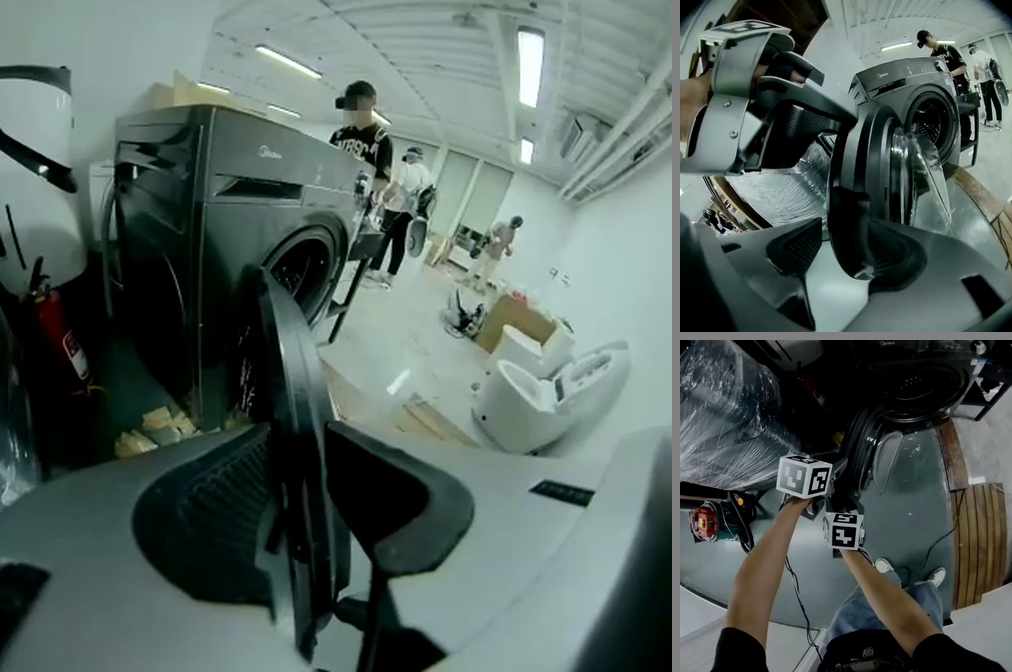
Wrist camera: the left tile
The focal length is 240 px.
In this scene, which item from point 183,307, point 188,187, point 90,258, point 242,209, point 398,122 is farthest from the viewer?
point 398,122

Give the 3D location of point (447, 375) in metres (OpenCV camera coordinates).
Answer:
(0.900, 0.329, 1.918)

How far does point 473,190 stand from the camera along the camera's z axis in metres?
4.64

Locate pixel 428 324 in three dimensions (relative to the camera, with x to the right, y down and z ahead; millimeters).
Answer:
(976, -106, 2527)

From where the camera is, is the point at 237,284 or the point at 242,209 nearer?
the point at 242,209

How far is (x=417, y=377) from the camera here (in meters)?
1.77

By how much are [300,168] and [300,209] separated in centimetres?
8.1

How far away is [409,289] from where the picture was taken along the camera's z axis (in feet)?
10.43

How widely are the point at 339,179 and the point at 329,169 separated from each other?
1.94 inches

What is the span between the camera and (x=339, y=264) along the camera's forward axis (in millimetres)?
764

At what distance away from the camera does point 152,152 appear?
271 millimetres

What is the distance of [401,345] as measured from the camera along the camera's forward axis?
6.681ft

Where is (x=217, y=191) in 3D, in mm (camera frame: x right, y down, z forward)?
(-158, -197, 264)

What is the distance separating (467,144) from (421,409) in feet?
19.48

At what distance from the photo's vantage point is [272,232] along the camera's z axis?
393 millimetres

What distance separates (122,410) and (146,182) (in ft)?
2.22

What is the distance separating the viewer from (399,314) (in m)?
2.49

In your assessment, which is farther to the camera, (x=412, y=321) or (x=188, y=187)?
(x=412, y=321)

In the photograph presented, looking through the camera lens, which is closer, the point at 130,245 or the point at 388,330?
the point at 130,245

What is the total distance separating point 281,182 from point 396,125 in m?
6.47

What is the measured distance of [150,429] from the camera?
58.8cm

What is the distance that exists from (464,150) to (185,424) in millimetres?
6864

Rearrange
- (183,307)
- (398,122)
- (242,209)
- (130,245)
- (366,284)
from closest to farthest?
(242,209), (183,307), (130,245), (366,284), (398,122)
